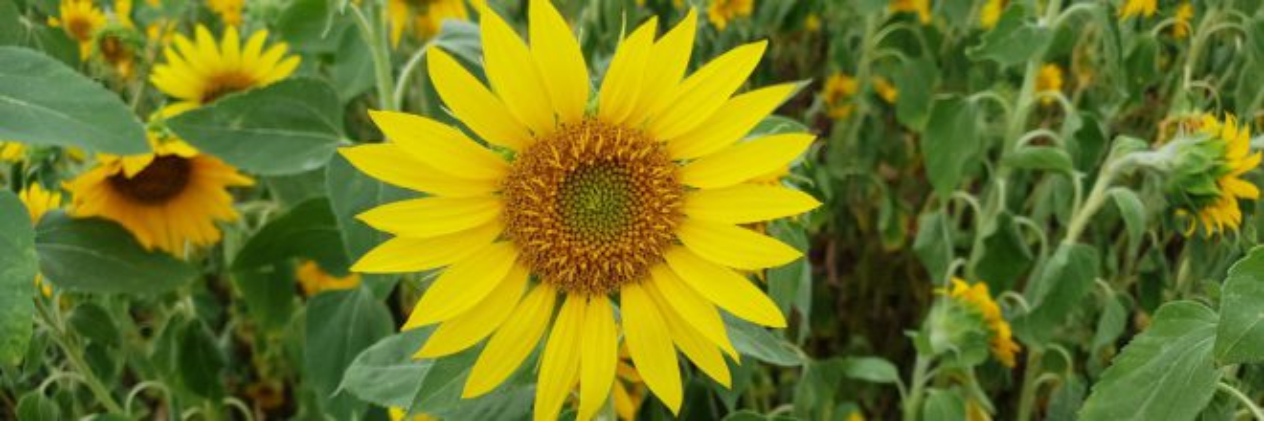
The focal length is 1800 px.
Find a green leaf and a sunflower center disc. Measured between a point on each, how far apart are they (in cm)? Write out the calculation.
Green leaf: at (269, 127), depth ~ 90.0 cm
Sunflower center disc: at (592, 205), depth ~ 73.2 cm
Difference in the image plane ~ 17.0 cm
Depth difference = 90.0 - 73.2 = 16.8 cm
Distance = sqrt(difference in the image plane**2 + depth difference**2) = sqrt(17.0**2 + 16.8**2) = 23.9 cm
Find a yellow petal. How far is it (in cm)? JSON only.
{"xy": [412, 171], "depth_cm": 69.3}
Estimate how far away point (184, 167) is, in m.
1.012
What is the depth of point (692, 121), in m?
0.698
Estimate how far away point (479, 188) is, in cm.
71.3
